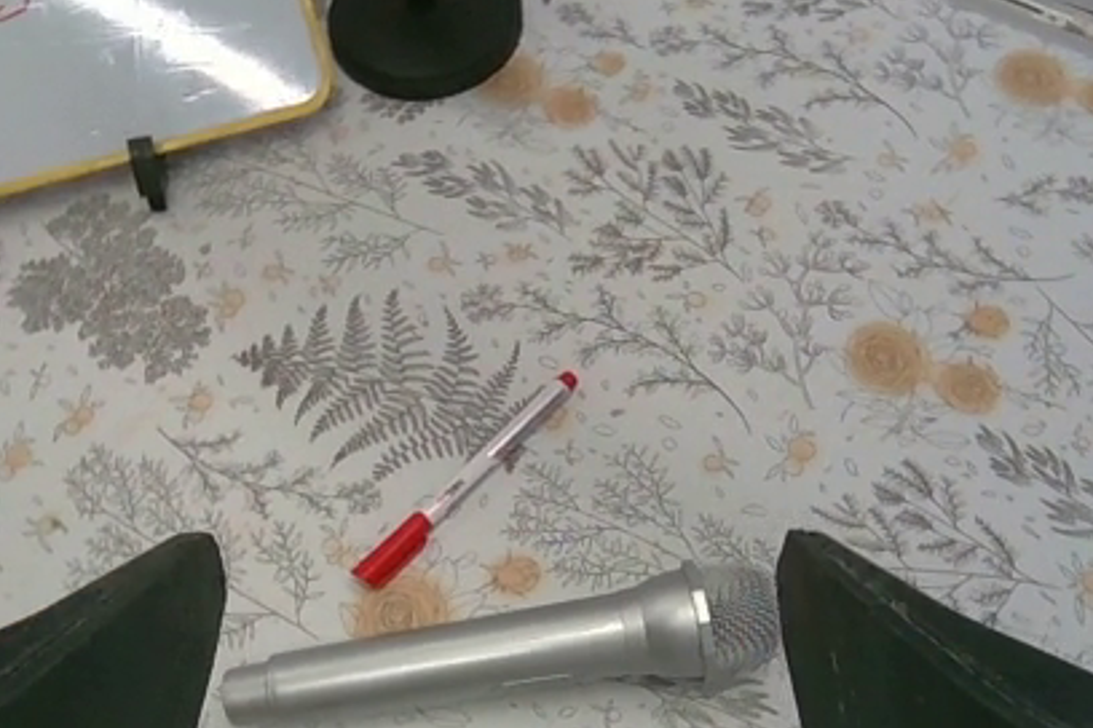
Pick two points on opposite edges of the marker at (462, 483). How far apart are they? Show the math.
True span ≈ 14.1 cm
Endpoints: (364, 582), (573, 374)
Apparent span = sqrt((573 - 364)^2 + (582 - 374)^2) = 295 px
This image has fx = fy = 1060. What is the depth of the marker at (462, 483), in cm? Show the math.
Distance from the camera = focal length * true span / apparent span = 1060 * 14.1 / 295 = 50.7 cm
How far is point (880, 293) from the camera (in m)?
0.529
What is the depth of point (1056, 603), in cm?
45.9
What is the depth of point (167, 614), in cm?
12.5
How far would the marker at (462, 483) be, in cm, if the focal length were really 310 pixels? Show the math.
Distance from the camera = focal length * true span / apparent span = 310 * 14.1 / 295 = 14.8 cm
